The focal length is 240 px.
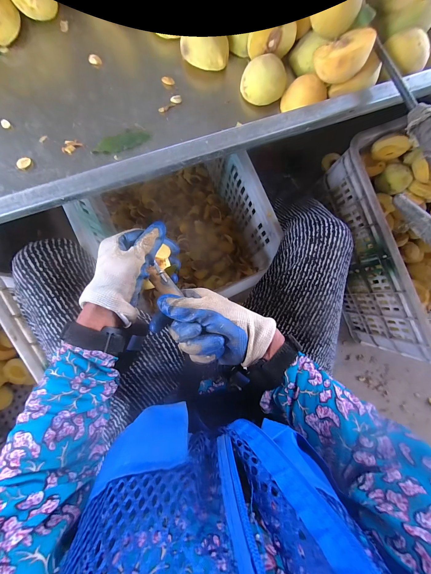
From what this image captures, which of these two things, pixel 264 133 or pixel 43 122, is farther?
pixel 43 122

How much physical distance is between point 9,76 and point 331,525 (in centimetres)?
57.9

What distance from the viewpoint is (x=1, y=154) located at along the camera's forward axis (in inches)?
12.34

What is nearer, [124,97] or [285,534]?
[285,534]

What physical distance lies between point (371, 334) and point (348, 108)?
571 millimetres

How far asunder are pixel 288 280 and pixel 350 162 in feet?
1.12

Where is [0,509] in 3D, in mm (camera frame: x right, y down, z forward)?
(-161, 167, 177)

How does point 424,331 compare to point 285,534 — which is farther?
point 424,331

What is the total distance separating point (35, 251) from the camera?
0.32 metres

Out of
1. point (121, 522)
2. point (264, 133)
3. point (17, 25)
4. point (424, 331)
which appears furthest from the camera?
point (424, 331)

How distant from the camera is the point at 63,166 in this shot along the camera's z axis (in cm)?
31.7

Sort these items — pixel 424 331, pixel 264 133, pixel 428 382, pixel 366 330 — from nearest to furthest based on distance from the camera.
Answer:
pixel 264 133, pixel 424 331, pixel 366 330, pixel 428 382

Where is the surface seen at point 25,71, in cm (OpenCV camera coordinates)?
(-26.7, -30.2, 33.2)

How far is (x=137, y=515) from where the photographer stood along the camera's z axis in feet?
0.55

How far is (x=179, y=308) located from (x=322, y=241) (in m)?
0.23

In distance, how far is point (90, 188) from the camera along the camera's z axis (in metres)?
0.27

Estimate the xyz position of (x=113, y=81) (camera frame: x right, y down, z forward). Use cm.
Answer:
(-14.3, -28.9, 33.2)

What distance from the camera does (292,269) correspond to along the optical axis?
0.36m

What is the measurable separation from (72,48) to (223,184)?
1.187 ft

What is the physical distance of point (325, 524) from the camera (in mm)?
125

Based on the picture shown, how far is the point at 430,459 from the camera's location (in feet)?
0.67

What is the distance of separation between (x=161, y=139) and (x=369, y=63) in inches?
10.97

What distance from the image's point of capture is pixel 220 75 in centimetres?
35.0
